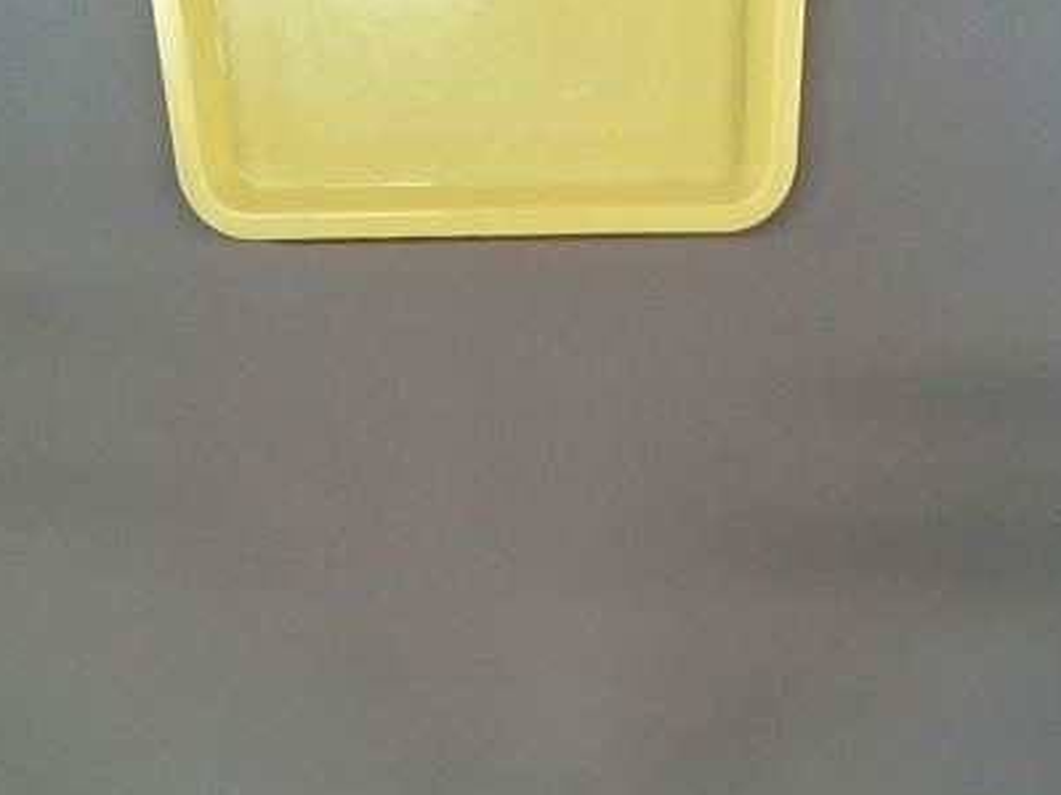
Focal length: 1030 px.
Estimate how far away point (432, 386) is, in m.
0.626
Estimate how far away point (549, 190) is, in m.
0.584
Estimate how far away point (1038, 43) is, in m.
0.551
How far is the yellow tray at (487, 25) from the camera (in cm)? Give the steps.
Physical size ≈ 33.6 cm
Edge pixels: (158, 33), (804, 33)
Size in pixels = 804 - 158 = 646 px
Distance from the camera = focal length × physical size / size in pixels = 1030 × 33.6 / 646 = 53.6 cm
